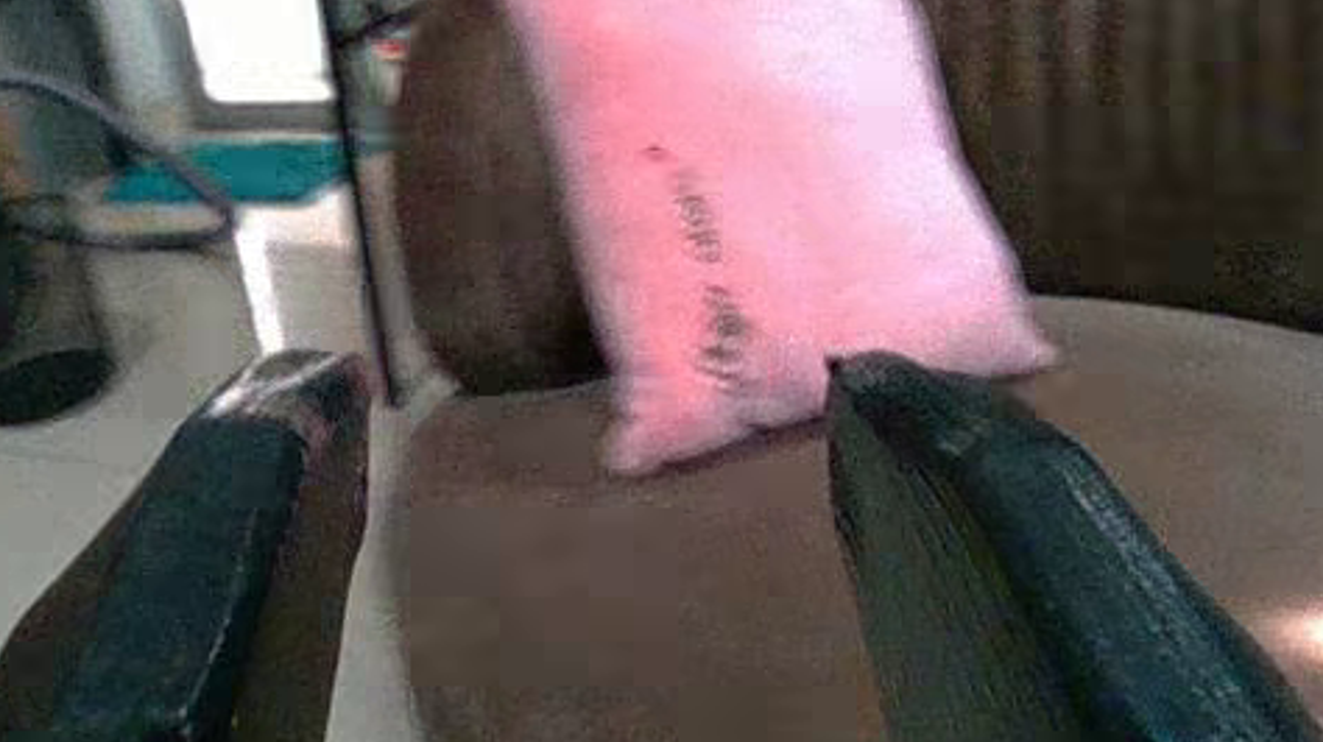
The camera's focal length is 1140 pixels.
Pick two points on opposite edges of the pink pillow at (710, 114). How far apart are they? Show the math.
Physical size ≈ 22.2 cm
Opposite edges: (563, 152), (931, 59)
Size in the image = √((931 - 563)² + (152 - 59)²) = 380 px
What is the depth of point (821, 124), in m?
0.610
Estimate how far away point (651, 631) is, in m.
0.517
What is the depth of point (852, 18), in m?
0.633
